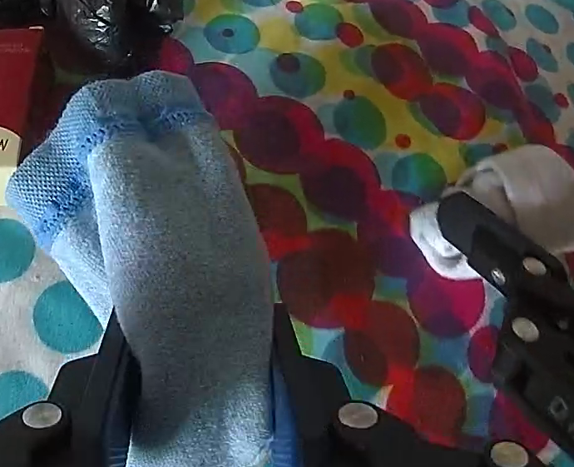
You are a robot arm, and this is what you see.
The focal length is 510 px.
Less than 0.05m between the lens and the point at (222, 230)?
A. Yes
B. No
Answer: B
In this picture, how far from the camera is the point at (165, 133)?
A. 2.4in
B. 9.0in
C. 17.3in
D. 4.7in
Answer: D
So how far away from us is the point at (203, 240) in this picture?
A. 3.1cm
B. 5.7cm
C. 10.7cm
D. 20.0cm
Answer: C
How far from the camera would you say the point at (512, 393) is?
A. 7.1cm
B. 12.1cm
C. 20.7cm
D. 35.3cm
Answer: B
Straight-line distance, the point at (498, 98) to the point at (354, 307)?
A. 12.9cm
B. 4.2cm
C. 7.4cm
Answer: A
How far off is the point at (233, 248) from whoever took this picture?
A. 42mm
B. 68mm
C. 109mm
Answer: C
